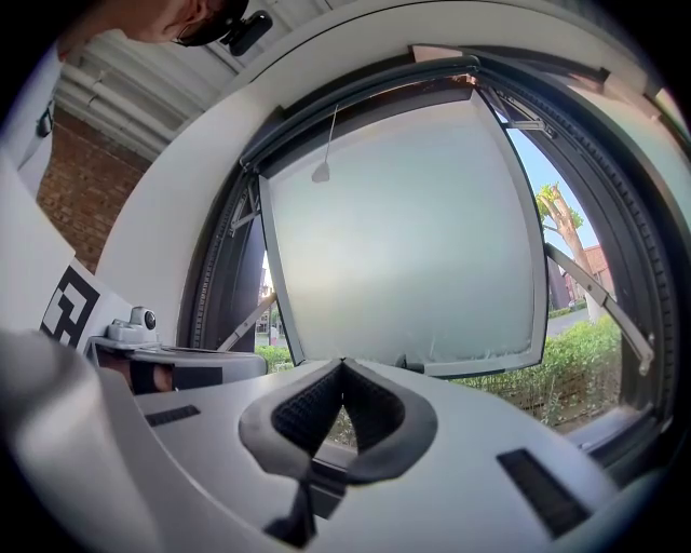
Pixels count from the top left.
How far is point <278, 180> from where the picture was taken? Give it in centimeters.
I'd estimate 55.6 centimeters.

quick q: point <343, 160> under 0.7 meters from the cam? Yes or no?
yes

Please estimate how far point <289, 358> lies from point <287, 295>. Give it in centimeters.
23.9 centimeters or so.

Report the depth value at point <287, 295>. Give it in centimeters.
The camera is 57.6 centimeters from point <287, 295>.

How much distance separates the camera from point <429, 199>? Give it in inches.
Approximately 14.3 inches.

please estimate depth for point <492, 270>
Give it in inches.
The camera is 12.3 inches from point <492, 270>.

